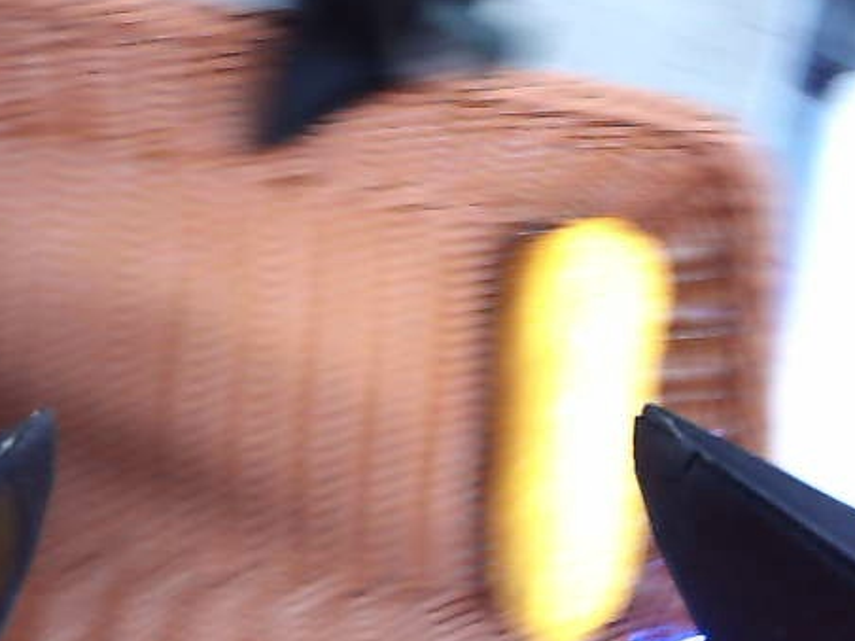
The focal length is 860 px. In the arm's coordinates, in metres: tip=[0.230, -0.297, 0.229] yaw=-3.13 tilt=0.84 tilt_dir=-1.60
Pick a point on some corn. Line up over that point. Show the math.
Corn: at (579, 435)
Spot straight below the gripper: (328, 585)
Offset right in the picture ≈ 0.085 m
Offset up in the picture ≈ 0.045 m
Picture right, in the arm's axes = (cos(yaw), sin(yaw)) = (cos(-3.13), sin(-3.13)) = (-1.000, -0.012)
Picture up, in the arm's axes = (-sin(yaw), cos(yaw)) = (0.012, -1.000)
Move = offset right × picture right + offset up × picture up = 0.085 × (-1.000, -0.012) + 0.045 × (0.012, -1.000) = (-0.084, -0.046) m
New position = tip + move = (0.230, -0.297) + (-0.084, -0.046) = (0.146, -0.343) m
Distance to move = √((-0.084)² + (-0.046)²) = 0.096 m
Lined up to begin with (within 0.02 m)? 0.096 ≥ 0.02, so no
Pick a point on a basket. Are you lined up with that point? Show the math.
Basket: at (165, 341)
Spot straight below the gripper: (328, 585)
Offset right in the picture ≈ -0.057 m
Offset up in the picture ≈ 0.076 m
Picture right, in the arm's axes = (cos(yaw), sin(yaw)) = (cos(-3.13), sin(-3.13)) = (-1.000, -0.012)
Picture up, in the arm's axes = (-sin(yaw), cos(yaw)) = (0.012, -1.000)
Move = offset right × picture right + offset up × picture up = -0.057 × (-1.000, -0.012) + 0.076 × (0.012, -1.000) = (0.058, -0.075) m
New position = tip + move = (0.230, -0.297) + (0.058, -0.075) = (0.288, -0.372) m
Distance to move = √(0.058² + (-0.075)²) = 0.095 m
Lined up (within 0.02 m)? 0.095 ≥ 0.02, so no
